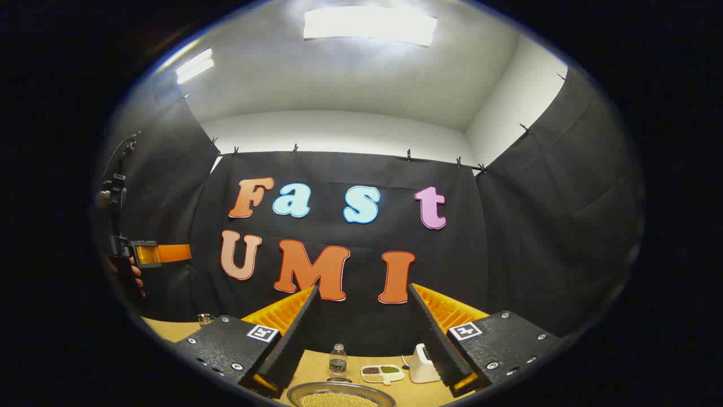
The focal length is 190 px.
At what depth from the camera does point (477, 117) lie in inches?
80.60

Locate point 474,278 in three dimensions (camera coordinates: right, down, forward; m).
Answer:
(0.574, 0.407, 0.730)

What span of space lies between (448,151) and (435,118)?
2.375ft

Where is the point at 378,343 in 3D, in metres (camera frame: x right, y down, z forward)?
(0.076, 0.746, 0.643)

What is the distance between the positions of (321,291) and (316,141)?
6.921 feet

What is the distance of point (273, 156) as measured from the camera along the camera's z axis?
1.071m

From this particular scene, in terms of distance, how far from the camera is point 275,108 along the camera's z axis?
2.321m

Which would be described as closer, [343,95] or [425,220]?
[425,220]

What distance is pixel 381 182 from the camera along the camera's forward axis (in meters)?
0.989

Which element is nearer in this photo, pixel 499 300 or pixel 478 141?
pixel 499 300

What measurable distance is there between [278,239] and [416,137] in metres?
2.370

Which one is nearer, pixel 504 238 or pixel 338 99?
pixel 504 238

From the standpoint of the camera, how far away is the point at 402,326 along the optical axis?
0.684 metres

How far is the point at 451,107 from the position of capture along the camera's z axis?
2103 mm

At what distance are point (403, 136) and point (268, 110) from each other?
2.292m

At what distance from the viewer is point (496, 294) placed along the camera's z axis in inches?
24.28

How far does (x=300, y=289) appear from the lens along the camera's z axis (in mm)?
735
